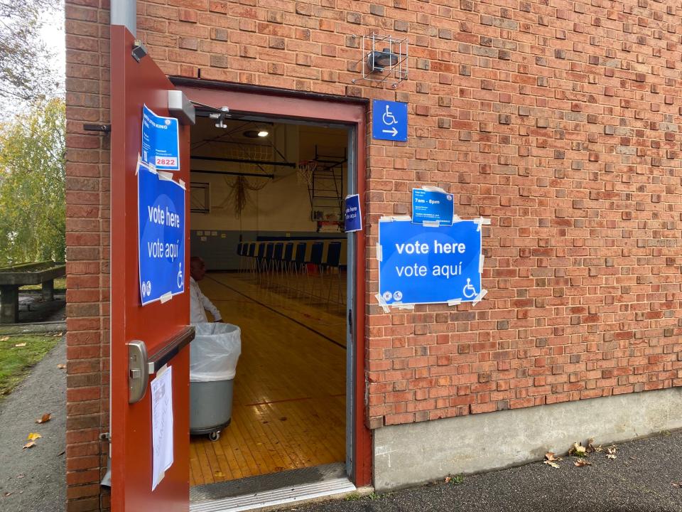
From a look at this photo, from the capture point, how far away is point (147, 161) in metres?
1.86

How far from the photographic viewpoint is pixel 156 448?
2029mm

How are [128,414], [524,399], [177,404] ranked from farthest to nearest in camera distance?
[524,399] > [177,404] > [128,414]

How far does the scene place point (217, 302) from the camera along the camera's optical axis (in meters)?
10.8

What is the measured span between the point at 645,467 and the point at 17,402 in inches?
213

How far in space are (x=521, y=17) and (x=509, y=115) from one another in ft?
2.23

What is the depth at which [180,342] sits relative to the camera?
2.19 metres

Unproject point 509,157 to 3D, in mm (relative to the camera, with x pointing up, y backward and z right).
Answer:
(671, -3191, 1146)

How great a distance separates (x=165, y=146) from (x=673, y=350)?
401 centimetres

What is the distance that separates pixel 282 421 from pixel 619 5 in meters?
4.17

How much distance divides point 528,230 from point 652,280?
124 centimetres

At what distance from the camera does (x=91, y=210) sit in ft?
7.58

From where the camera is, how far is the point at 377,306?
287 centimetres

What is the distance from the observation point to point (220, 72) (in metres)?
2.55

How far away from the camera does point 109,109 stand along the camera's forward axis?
2.32 metres

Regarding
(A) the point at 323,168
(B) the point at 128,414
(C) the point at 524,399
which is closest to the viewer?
(B) the point at 128,414

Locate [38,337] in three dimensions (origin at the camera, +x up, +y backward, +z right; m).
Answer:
(-1.27, -7.28, -4.71)

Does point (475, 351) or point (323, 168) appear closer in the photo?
point (475, 351)

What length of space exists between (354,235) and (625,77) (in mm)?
2459

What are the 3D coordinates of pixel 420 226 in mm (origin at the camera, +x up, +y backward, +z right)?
(188, -2977, 509)

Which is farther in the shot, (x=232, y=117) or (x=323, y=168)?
(x=323, y=168)

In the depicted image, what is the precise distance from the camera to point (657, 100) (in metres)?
3.64
